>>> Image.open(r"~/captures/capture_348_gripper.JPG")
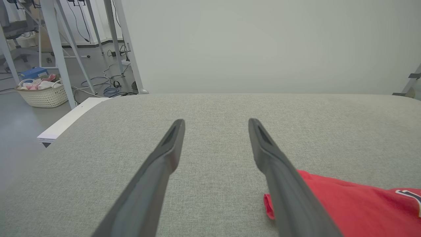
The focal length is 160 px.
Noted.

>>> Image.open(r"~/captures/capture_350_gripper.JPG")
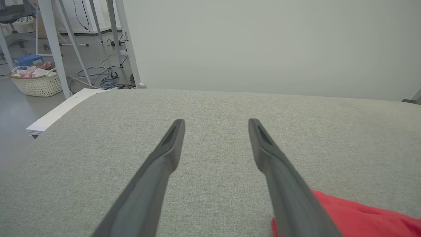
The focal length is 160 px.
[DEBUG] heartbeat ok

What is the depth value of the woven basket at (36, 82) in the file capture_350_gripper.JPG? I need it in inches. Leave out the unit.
38.8
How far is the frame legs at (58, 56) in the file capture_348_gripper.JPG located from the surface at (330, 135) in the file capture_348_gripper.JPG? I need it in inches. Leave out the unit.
49.7
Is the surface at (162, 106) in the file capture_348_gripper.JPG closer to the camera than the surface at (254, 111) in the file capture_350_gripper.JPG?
No.
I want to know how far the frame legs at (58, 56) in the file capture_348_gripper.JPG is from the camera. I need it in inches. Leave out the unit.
33.6
